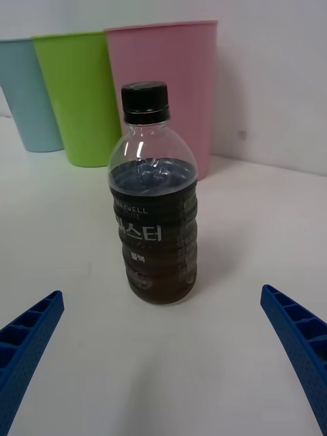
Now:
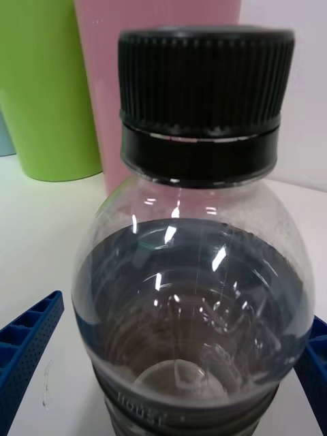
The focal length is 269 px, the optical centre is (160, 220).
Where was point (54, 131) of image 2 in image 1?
[91, 130]
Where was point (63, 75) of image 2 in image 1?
[98, 91]
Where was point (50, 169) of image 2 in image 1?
[87, 158]
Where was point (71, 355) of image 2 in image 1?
[101, 255]
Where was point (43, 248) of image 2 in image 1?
[83, 206]
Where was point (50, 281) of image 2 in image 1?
[88, 222]
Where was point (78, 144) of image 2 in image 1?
[107, 139]
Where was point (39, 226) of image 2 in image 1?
[80, 194]
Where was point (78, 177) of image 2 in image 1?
[107, 164]
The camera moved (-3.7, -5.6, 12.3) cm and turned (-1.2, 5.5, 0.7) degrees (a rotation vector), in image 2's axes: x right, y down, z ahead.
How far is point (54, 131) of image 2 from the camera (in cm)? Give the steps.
Same point in image 1: (91, 130)
Lens distortion: small
Corrected for the turn = (91, 130) rotated by (1.2, -5.5, -0.7) degrees = (61, 122)
Parallax in y = 122 − 131 = -9 px, too small to triangulate
Estimated depth ≈ 33.4 cm
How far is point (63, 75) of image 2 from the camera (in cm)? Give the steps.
Same point in image 1: (98, 91)
Lens distortion: small
Corrected for the turn = (98, 91) rotated by (1.2, -5.5, -0.7) degrees = (68, 81)
Parallax in y = 81 − 75 = 6 px, too small to triangulate
Estimated depth ≈ 30.3 cm
